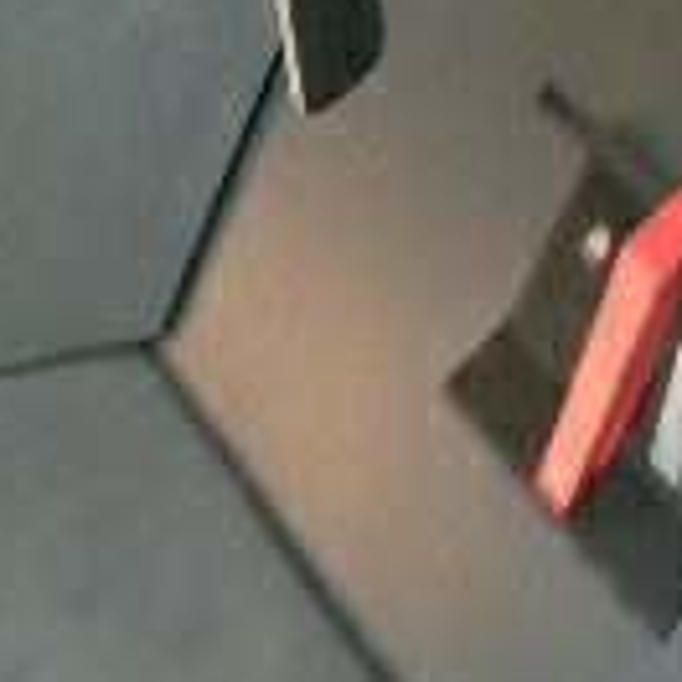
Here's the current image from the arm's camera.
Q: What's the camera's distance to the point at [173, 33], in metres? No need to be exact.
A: approximately 0.43 m
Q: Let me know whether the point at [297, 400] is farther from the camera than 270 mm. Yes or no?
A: yes
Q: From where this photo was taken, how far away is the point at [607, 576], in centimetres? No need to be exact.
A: approximately 30 cm
